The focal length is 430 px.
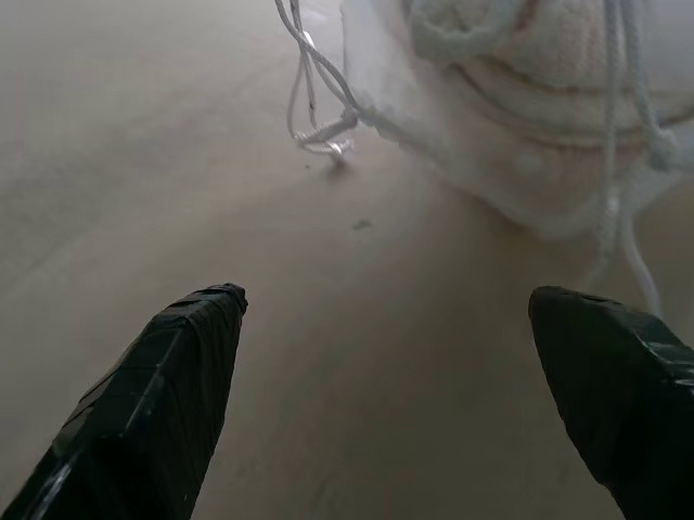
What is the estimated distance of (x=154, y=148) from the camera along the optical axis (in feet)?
0.81

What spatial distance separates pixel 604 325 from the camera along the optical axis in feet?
0.24

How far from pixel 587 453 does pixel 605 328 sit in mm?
24

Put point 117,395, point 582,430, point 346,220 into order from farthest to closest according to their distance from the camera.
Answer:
point 346,220 > point 582,430 > point 117,395

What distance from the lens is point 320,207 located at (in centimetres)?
21.3

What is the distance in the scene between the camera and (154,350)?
0.07 metres

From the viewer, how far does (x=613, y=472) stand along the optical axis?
70 mm

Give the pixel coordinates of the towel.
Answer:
[553,76]

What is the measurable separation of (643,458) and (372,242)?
0.472 ft

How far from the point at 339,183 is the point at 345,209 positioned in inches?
0.69

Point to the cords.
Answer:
(316, 102)

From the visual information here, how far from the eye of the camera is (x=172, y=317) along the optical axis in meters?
0.07

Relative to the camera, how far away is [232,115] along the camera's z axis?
25.7 cm

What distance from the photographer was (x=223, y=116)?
0.26 meters

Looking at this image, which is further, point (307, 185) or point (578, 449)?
point (307, 185)

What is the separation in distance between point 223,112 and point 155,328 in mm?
219

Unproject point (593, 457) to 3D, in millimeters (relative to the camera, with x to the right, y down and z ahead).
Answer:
(45, 35, 75)

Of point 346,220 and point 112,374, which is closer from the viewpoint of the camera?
point 112,374

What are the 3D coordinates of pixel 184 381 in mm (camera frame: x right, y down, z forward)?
(-25, 19, 67)
